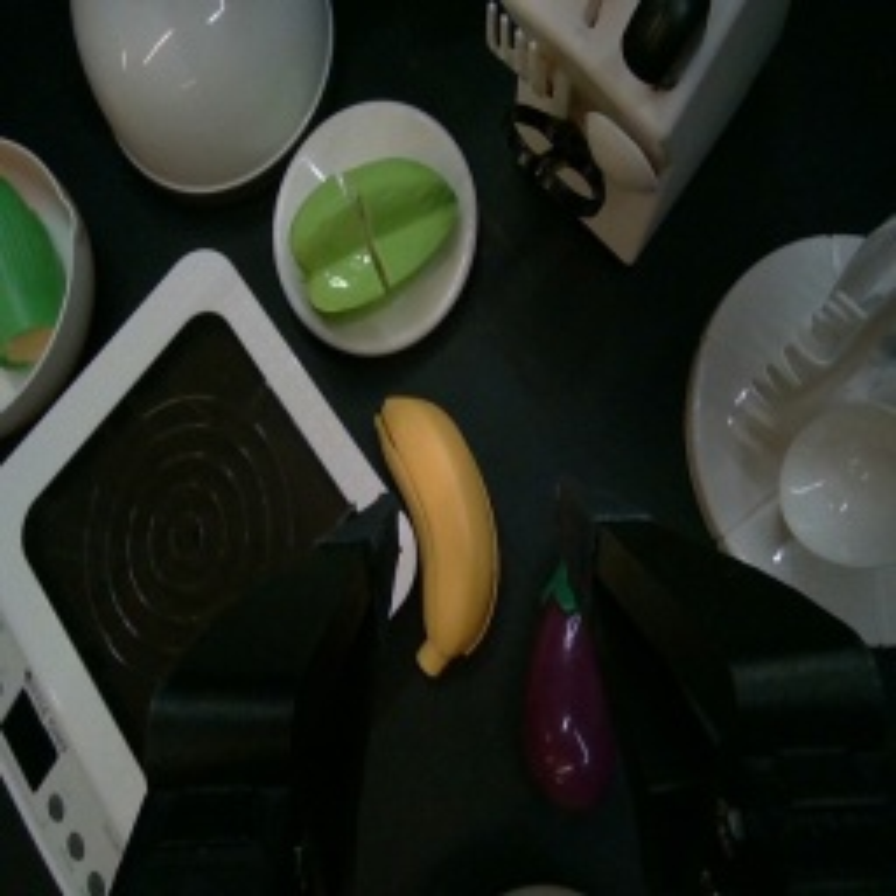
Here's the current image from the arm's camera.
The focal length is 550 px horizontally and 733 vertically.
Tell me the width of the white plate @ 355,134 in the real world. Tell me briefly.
9.8 cm
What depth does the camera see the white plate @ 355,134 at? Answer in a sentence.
Its depth is about 27.8 cm.
